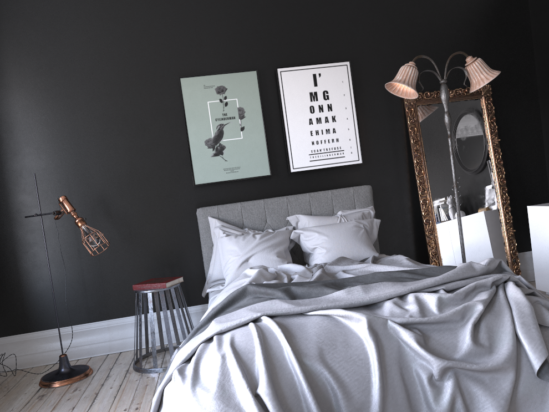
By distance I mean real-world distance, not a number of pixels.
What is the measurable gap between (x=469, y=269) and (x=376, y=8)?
336cm

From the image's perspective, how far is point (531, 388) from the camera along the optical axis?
89.8 inches

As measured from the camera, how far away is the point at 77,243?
477 centimetres

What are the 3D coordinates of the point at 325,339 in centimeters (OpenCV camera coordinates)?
(25, 66, 241)

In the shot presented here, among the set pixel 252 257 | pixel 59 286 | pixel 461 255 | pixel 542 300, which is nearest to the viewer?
pixel 542 300

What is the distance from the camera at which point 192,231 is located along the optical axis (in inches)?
194

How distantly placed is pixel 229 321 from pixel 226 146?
8.50ft

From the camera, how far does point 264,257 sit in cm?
425

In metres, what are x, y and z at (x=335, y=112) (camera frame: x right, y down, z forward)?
(0.62, -0.96, 5.07)

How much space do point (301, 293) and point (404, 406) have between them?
2.90 ft

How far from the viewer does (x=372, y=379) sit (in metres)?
2.27

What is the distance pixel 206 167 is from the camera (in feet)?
16.1

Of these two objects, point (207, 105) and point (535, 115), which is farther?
point (535, 115)

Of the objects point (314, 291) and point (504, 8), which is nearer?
point (314, 291)

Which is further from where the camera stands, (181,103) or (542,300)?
(181,103)

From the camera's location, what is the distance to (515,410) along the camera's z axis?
2.28 metres

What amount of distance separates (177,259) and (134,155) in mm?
1107

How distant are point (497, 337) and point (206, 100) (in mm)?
3496

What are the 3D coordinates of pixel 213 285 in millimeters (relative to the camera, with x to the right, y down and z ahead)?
(-559, 735, 4512)

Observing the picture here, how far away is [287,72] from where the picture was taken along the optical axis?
16.4ft

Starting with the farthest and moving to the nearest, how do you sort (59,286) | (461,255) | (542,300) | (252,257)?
(461,255) > (59,286) > (252,257) > (542,300)

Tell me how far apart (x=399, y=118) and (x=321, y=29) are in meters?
1.22

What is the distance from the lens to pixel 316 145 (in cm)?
505
